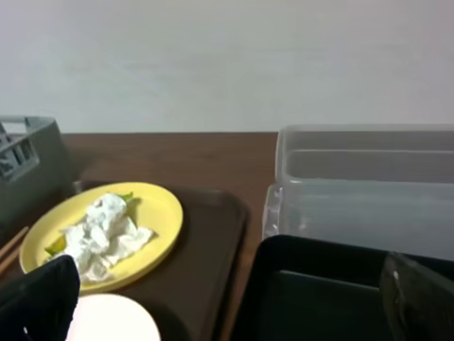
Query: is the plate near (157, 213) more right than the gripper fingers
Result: No
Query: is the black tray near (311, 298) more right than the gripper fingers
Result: Yes
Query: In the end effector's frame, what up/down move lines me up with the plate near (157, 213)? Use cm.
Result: 14.6 centimetres down
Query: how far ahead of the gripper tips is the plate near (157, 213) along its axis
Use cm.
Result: 26.6 centimetres
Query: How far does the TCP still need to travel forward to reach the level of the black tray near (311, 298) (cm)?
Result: 13.6 centimetres
